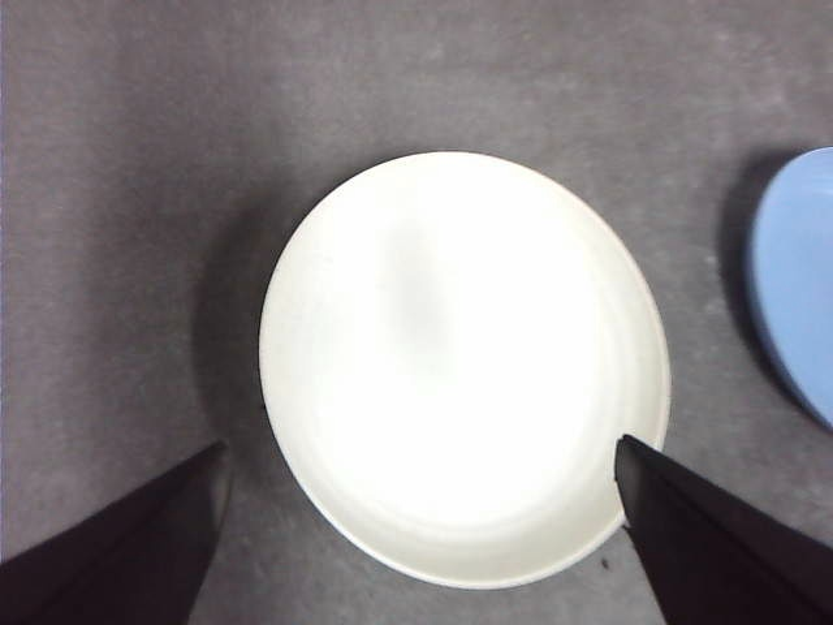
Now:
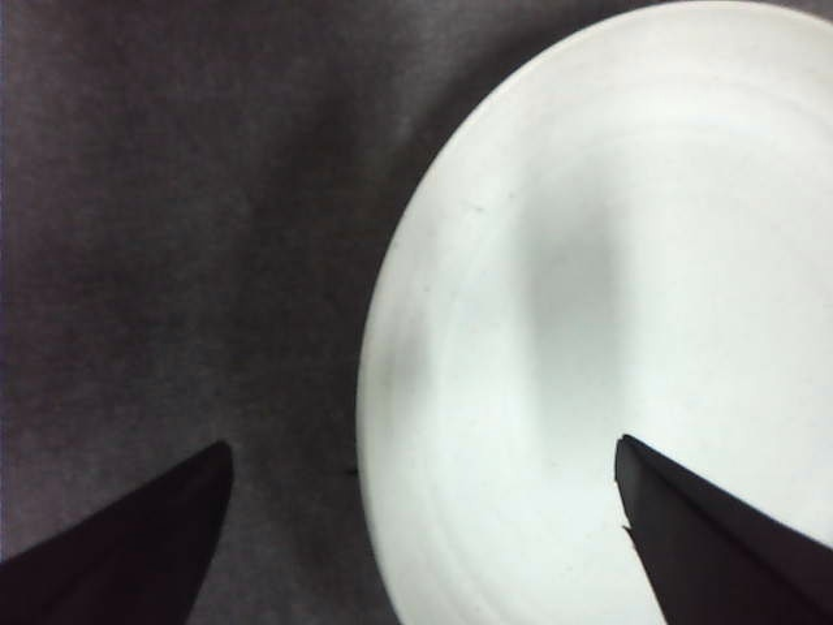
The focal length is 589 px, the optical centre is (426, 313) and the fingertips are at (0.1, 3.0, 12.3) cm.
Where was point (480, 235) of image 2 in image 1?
[331, 276]
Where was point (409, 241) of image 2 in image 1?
[285, 276]
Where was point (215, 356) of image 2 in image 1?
[184, 343]
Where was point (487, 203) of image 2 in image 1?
[334, 257]
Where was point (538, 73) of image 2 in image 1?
[361, 182]
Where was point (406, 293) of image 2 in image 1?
[285, 311]
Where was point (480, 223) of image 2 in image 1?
[330, 269]
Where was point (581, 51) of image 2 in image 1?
[389, 172]
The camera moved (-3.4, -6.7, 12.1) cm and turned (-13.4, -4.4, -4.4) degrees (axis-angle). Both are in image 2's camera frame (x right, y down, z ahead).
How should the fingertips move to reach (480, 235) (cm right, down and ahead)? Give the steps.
Same point in image 1: (331, 276)
Lens distortion: small
With the camera's turn undone = (331, 276) rotated by (13.4, 4.4, 4.4) degrees = (383, 128)
Parallax in y = 128 - 235 = -107 px
Pixels from centre = 128 - 313 = -185 px
Depth = (focal length * move down - pixels from centre * move ahead) / parallax = (589 * (-6.7) - (-185) * 12.1) / (-107) = (-3946.3 - (-2238.5)) / (-107) = -1707.8 / (-107) = 16.0 cm
Right of the camera = (x - centre x) * depth / focal length = (480 - 426) * 16.0 / 589 = 1.5 cm
Down from the camera = (y - centre y) * depth / focal length = (235 - 313) * 16.0 / 589 = -2.1 cm
From the fingertips = (right, down, depth) - fingertips = (1.5, -2.1, 16.0) - (0.1, 3.0, 12.3) = (1.4, -5.1, 3.7) cm
Between the fingers? no
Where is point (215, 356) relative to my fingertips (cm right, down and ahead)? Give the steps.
Same point in image 1: (184, 343)
Lens distortion: small
With the camera's turn undone = (184, 343) rotated by (13.4, 4.4, 4.4) degrees = (235, 188)
Parallax in y = 188 - 356 = -168 px
Pixels from centre = 188 - 313 = -125 px
Depth = (focal length * move down - pixels from centre * move ahead) / parallax = (589 * (-6.7) - (-125) * 12.1) / (-168) = (-3946.3 - (-1512.5)) / (-168) = -2433.8 / (-168) = 14.5 cm
Right of the camera = (x - centre x) * depth / focal length = (215 - 426) * 14.5 / 589 = -5.2 cm
Down from the camera = (y - centre y) * depth / focal length = (356 - 313) * 14.5 / 589 = 1.1 cm
From the fingertips = (right, down, depth) - fingertips = (-5.2, 1.1, 14.5) - (0.1, 3.0, 12.3) = (-5.3, -1.9, 2.2) cm
Between the fingers? no
